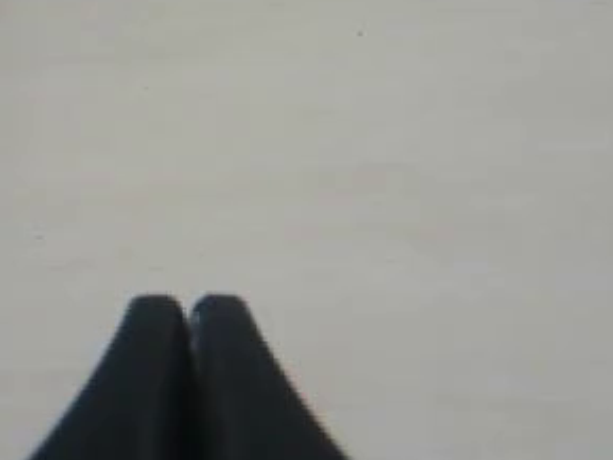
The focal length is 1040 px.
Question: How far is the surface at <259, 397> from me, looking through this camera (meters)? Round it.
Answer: The camera is 0.09 m from the surface at <259, 397>.

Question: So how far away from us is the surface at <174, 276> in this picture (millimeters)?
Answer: Roughly 369 mm from the viewpoint.

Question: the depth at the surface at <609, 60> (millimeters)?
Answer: I'd say 446 mm.

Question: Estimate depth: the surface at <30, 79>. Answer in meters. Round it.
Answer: About 0.47 m from the camera.

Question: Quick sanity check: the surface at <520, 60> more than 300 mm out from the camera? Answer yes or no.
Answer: Yes.

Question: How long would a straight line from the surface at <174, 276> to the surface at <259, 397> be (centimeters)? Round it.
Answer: I get 28 cm.

